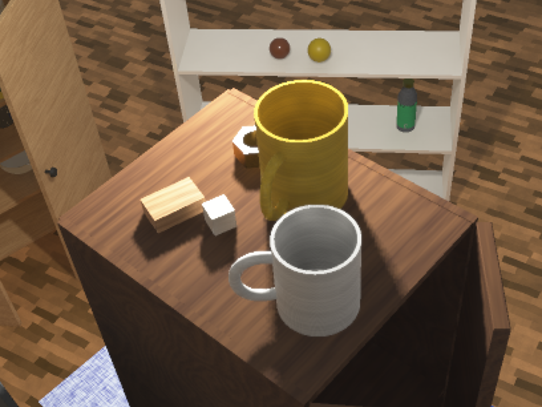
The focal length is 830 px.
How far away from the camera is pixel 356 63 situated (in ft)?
7.284

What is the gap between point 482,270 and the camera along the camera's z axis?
722mm

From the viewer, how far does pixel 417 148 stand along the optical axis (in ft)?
7.774

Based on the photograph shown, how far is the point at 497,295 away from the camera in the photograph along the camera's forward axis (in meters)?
0.697

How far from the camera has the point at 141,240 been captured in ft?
2.513

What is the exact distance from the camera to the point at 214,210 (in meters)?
0.754

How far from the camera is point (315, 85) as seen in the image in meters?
0.745

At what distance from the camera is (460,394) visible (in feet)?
2.831
